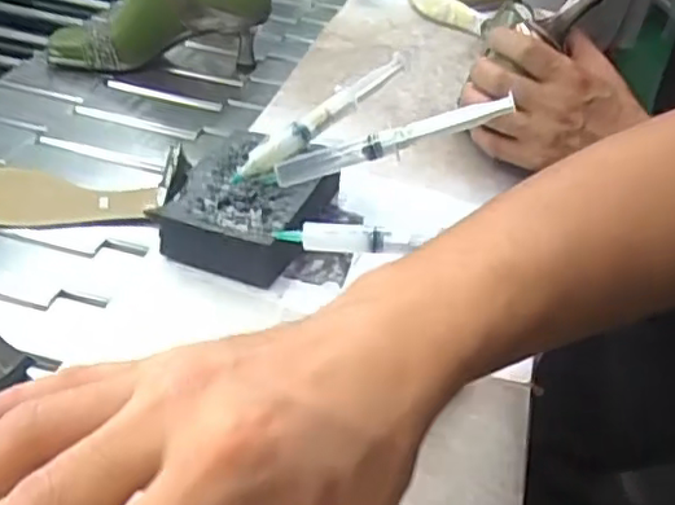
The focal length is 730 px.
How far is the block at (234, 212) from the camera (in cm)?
49.1
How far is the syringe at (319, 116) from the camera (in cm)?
49.8
